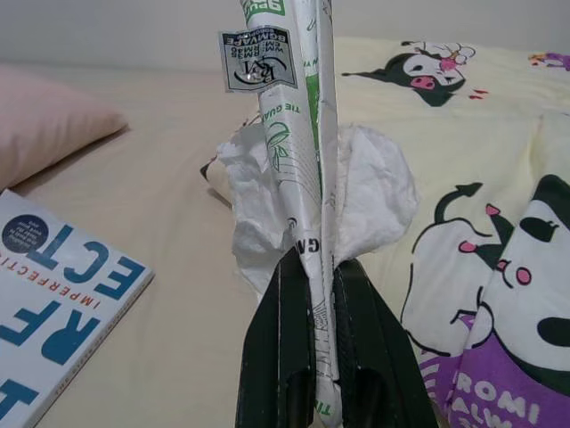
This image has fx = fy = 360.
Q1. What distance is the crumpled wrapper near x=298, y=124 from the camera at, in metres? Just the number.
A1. 0.110

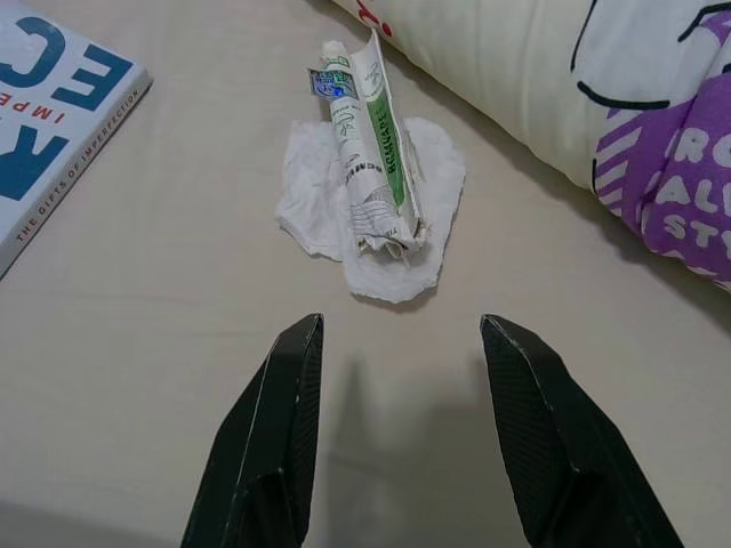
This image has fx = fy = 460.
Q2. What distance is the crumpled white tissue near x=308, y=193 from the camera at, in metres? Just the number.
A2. 0.208

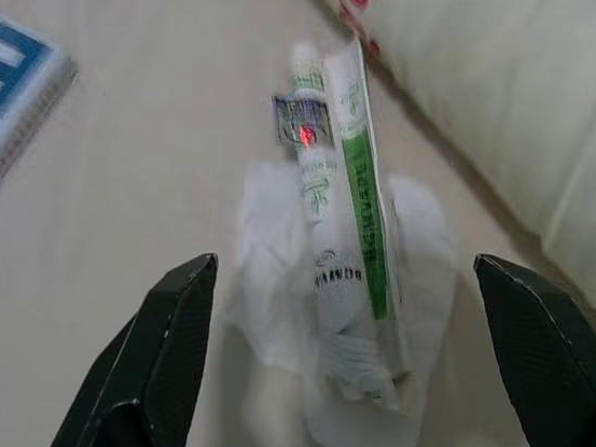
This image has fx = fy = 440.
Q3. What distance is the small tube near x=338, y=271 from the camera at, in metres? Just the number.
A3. 0.143

